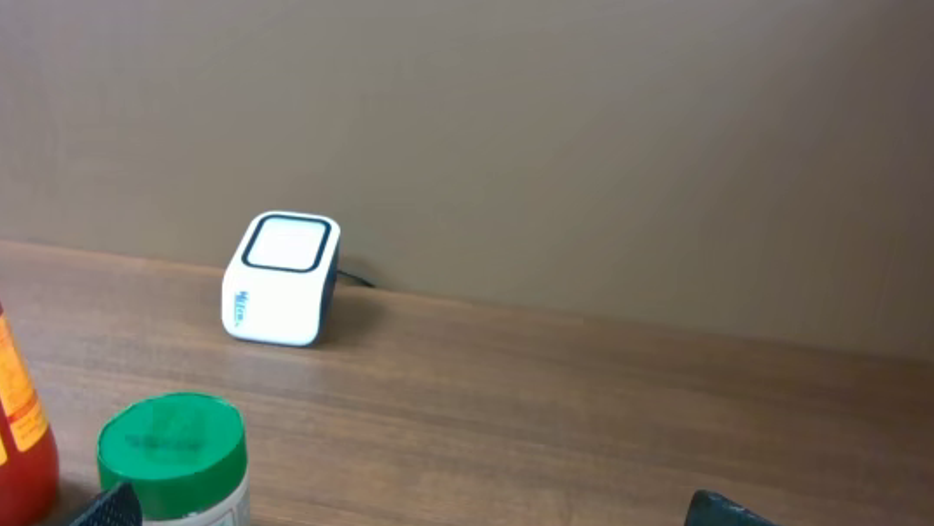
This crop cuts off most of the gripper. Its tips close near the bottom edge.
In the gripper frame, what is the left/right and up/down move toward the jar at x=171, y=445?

Shift 109mm left and 89mm down.

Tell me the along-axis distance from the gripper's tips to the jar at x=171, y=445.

Approximately 133mm.

